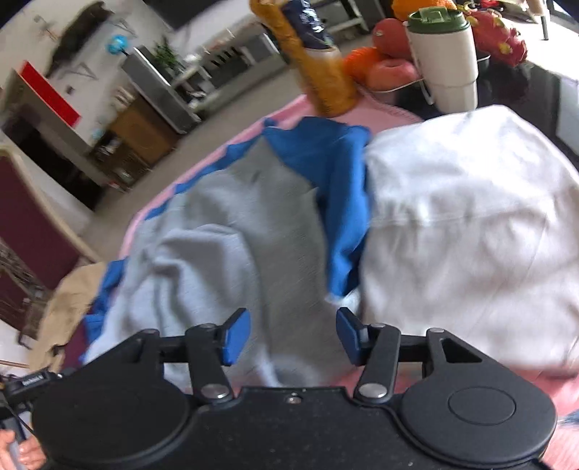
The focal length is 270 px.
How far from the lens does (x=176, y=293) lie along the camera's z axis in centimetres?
33.6

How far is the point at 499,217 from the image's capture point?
0.155 metres

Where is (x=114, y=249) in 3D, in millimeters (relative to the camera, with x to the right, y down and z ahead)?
(-1388, -18, 1747)

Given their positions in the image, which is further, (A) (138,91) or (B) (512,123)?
(A) (138,91)

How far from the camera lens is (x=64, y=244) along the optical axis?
520mm

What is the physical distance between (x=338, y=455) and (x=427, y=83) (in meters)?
0.423

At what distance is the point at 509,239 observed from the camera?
0.484 feet

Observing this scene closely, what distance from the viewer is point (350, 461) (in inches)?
1.49

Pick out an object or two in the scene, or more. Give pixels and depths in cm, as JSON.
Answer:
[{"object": "white garment", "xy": [470, 231], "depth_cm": 16.4}, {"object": "orange bottle", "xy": [322, 69], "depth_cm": 35.7}]

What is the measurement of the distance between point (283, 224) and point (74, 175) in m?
4.130

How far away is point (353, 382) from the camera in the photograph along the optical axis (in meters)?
0.187

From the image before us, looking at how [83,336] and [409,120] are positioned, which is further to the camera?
[83,336]

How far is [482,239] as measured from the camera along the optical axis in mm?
158

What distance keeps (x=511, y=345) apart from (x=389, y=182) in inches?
6.32

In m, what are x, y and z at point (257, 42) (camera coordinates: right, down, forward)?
(-0.296, -1.608, 1.618)

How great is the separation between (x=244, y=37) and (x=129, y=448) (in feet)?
7.728

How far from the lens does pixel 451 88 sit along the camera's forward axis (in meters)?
0.273

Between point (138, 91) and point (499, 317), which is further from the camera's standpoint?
point (138, 91)
